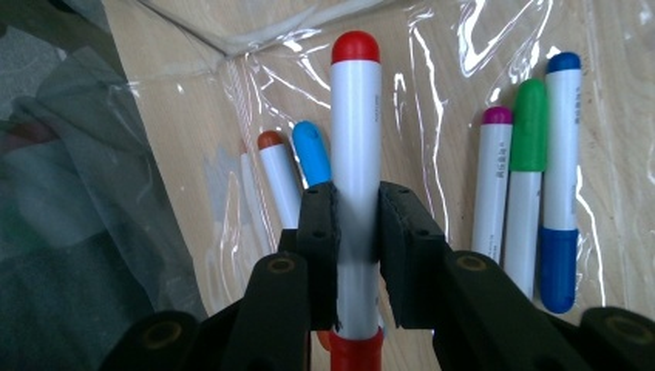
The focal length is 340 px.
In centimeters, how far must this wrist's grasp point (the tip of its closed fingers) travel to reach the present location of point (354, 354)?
5.1

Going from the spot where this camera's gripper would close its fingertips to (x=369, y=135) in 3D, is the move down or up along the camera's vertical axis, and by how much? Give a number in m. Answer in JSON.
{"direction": "up", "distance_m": 0.022}

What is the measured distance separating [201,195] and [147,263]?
70 millimetres

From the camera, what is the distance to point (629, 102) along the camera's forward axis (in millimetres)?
176

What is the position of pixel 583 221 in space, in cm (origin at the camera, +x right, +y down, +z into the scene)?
(14.2, 2.0, 18.5)

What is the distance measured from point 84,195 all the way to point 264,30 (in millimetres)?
169

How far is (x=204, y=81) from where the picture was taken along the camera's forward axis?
205mm

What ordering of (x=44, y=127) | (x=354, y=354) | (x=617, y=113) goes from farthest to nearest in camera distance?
(x=44, y=127)
(x=617, y=113)
(x=354, y=354)

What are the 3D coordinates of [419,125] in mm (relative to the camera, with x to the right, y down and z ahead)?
(53, -34, 191)

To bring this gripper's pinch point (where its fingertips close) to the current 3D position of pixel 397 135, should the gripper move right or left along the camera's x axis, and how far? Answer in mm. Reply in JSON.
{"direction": "right", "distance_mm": 32}

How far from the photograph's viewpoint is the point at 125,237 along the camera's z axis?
9.17 inches

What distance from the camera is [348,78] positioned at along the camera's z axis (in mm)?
104

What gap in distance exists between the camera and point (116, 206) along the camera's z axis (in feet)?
0.778

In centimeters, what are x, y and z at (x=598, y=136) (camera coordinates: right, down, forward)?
(14.7, -2.6, 18.0)

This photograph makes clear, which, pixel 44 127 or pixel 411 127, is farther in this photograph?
pixel 44 127

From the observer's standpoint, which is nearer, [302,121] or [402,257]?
[402,257]

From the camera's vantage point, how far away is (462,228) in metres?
0.194

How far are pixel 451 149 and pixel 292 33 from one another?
112 mm

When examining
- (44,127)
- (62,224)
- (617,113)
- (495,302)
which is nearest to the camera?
(495,302)

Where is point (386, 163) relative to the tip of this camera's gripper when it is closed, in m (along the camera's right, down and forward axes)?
(0.026, -0.020, 0.084)

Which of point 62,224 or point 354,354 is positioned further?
point 62,224

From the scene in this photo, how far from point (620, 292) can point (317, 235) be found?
0.203 m

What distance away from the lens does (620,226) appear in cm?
18.3

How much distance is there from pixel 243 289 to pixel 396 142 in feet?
0.436

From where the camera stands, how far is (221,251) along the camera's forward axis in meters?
0.215

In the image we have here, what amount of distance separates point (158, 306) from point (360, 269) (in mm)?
189

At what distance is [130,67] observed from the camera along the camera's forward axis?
21.1cm
